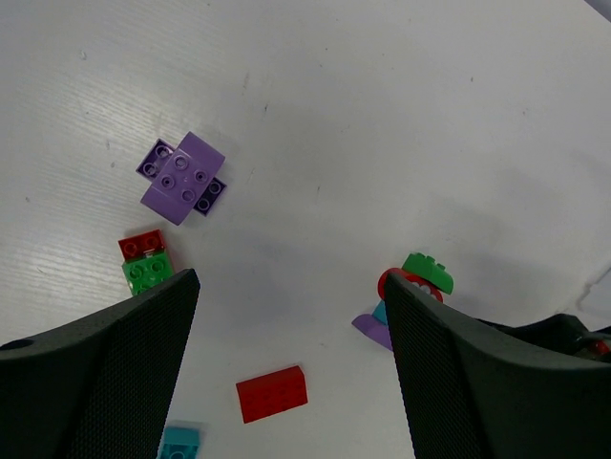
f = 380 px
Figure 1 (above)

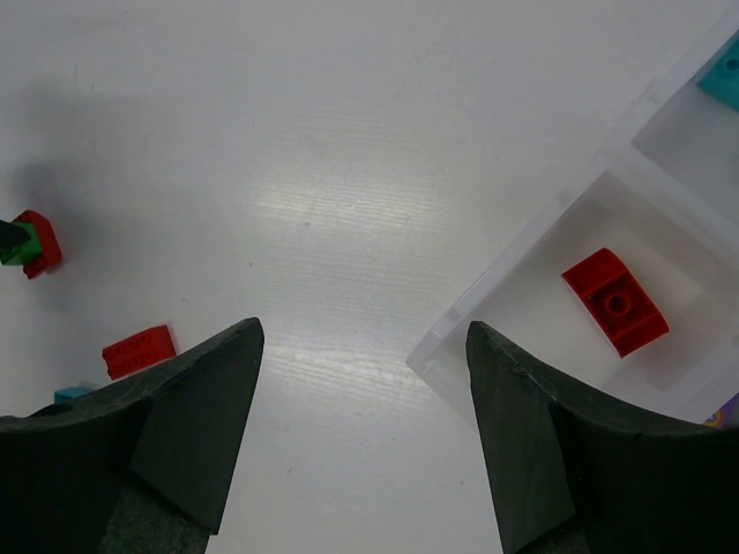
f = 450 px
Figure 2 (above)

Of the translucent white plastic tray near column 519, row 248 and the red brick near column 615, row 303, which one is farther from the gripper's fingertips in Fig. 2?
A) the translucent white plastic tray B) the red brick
B
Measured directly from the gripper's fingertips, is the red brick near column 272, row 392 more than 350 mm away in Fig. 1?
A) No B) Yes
A
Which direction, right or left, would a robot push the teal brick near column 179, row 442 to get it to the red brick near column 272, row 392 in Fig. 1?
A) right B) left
A
